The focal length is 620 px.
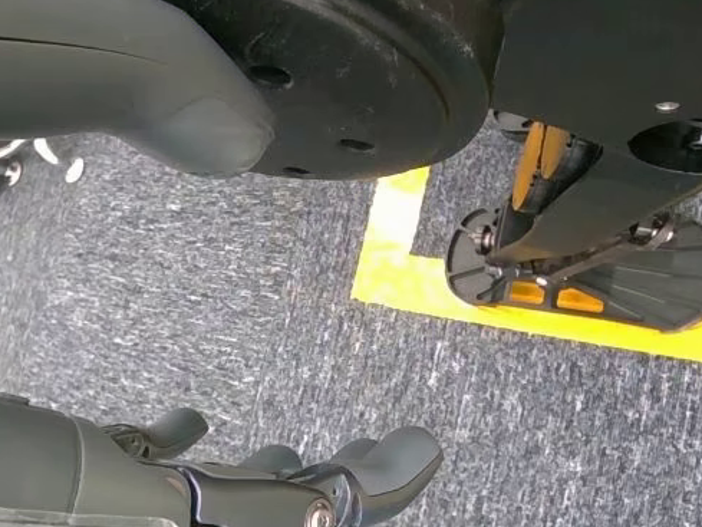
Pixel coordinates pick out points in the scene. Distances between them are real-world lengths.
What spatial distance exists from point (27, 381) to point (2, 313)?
19.4 cm

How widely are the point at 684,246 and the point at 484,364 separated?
0.728ft

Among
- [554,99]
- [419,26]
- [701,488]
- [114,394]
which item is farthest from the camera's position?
[114,394]

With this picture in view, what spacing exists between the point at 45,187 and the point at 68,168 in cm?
8.1

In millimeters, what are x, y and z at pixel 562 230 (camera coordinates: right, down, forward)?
(139, -21, 435)

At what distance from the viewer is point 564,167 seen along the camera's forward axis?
35.6cm

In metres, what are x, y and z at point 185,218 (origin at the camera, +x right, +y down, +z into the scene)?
(-0.275, -0.074, 1.004)

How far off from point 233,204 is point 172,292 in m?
0.174

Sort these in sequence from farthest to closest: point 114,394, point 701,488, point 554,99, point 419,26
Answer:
point 114,394
point 701,488
point 554,99
point 419,26

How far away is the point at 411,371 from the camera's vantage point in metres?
0.742

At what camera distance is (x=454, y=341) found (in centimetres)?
72.6

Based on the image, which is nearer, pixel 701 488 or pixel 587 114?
pixel 587 114

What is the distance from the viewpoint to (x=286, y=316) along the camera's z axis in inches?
33.57

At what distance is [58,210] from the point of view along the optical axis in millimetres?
1206

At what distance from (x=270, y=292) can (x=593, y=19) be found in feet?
2.379

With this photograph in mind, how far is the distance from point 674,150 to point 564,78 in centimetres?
8.7

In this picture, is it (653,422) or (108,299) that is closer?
(653,422)

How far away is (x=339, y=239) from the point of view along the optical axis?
2.769 feet

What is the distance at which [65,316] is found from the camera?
110.4cm

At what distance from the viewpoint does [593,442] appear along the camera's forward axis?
2.066 ft

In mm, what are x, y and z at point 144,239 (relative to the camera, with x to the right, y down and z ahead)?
(-361, -43, 1045)

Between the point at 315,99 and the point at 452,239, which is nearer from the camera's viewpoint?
the point at 315,99

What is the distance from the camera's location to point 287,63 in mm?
127
